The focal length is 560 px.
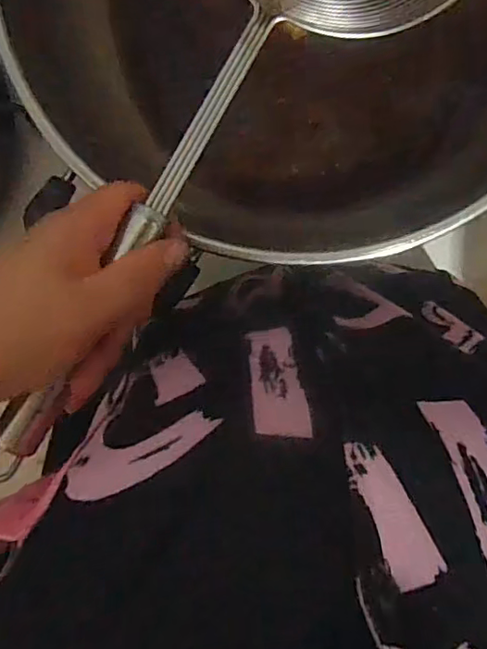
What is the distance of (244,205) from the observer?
15.14 inches

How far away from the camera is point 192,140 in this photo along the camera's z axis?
0.847ft

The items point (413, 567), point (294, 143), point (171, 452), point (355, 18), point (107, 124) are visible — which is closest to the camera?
point (413, 567)

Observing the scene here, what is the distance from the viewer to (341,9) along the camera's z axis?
0.290 meters

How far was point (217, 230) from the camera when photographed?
384 mm

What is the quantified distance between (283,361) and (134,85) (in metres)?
0.293

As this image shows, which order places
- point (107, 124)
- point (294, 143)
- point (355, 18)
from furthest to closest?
1. point (294, 143)
2. point (107, 124)
3. point (355, 18)

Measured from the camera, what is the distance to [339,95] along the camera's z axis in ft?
1.177

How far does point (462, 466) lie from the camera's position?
8.29 inches

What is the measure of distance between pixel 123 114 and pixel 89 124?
4.9 cm

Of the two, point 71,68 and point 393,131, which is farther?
point 393,131

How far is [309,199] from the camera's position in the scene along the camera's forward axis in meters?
0.385

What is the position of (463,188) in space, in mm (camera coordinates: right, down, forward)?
(145, -92, 359)

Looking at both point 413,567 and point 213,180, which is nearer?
point 413,567

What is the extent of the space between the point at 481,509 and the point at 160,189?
0.589ft

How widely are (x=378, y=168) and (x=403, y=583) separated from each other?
265mm

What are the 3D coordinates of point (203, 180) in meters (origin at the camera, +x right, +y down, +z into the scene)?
(-0.028, -0.102, 0.375)

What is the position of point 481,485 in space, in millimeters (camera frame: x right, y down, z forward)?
(82, 52, 206)

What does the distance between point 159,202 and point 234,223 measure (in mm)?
135

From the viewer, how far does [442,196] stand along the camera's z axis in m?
0.363

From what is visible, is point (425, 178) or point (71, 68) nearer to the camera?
point (71, 68)

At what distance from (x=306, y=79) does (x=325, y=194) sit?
8.1cm

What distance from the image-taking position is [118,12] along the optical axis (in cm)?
39.0
